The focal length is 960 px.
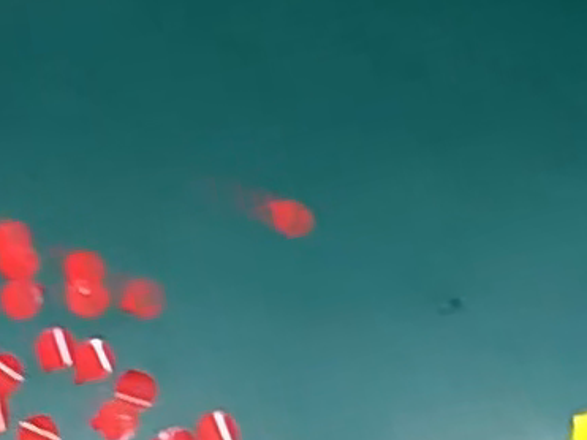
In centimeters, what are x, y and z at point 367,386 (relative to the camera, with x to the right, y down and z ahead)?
(2.7, 6.5, 40.1)

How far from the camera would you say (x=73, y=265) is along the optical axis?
38.9cm

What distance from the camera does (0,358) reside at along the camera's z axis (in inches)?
14.65

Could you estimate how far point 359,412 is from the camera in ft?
1.297

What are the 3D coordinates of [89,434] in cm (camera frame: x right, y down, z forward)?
(-7.9, 8.1, 36.9)

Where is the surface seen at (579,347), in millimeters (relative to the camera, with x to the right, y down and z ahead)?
(117, 51, 433)

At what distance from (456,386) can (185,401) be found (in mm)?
111

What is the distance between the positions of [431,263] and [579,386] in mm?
76

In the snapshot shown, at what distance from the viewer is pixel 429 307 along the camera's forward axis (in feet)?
1.387

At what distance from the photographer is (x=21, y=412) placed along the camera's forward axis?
367mm

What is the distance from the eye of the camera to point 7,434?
0.363m

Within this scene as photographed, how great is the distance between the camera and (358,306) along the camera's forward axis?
41.4cm

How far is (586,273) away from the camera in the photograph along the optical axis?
1.460ft

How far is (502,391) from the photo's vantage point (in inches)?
16.38
